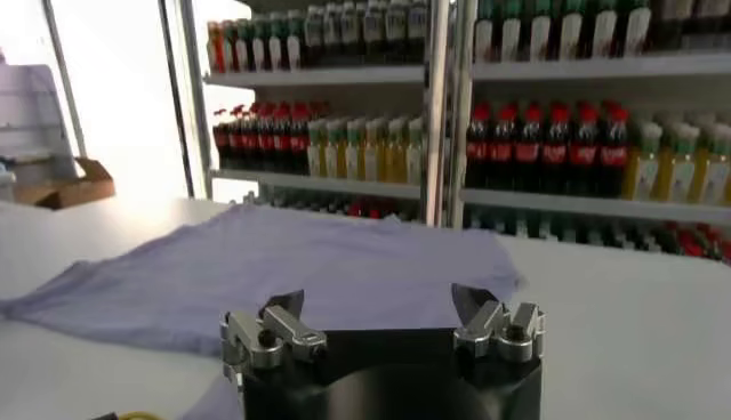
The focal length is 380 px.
From the camera, the spot at (x=227, y=136) is more distant than the spot at (x=113, y=273) by 0.550m.
Comparing how far the spot at (x=688, y=366) and the spot at (x=35, y=336) are from the camera, the nearer is the spot at (x=688, y=366).
The spot at (x=386, y=297) and the spot at (x=688, y=366) are 0.242m apart.
Looking through the camera, the spot at (x=554, y=358) is about 0.296m away.
The distance from the camera to the spot at (x=386, y=297) is 0.366m.
